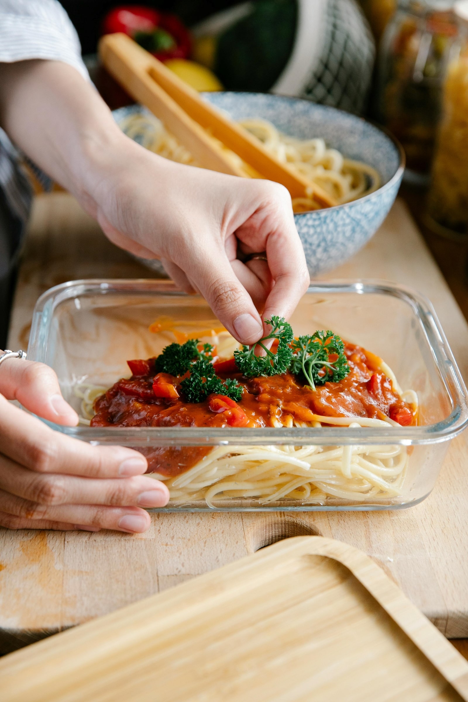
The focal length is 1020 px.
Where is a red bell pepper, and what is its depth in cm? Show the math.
Location: (150, 30)
Edges: (108, 13), (191, 47)
Size in pixels = √((191 - 108)² + (47 - 13)²) = 90 px
Physical size ≈ 7.8 cm
Depth = focal length × physical size / size in pixels = 1020 × 7.8 / 90 = 88.4 cm
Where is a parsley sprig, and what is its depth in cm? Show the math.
Location: (208, 383)
Edges: (184, 379), (243, 390)
Size in pixels = √((243 - 184)² + (390 - 379)²) = 60 px
Physical size ≈ 3.2 cm
Depth = focal length × physical size / size in pixels = 1020 × 3.2 / 60 = 54.4 cm
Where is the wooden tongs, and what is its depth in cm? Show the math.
Location: (196, 118)
Edges: (99, 44), (330, 206)
Size in pixels = √((330 - 99)² + (206 - 44)²) = 282 px
Physical size ≈ 19.3 cm
Depth = focal length × physical size / size in pixels = 1020 × 19.3 / 282 = 69.8 cm
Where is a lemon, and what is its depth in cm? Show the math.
Location: (194, 74)
Edges: (165, 61), (222, 89)
Size in pixels = √((222 - 165)² + (89 - 61)²) = 64 px
Physical size ≈ 5.3 cm
Depth = focal length × physical size / size in pixels = 1020 × 5.3 / 64 = 84.5 cm
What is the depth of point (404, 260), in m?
0.734
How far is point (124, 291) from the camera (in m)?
0.615
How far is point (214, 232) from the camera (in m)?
0.581
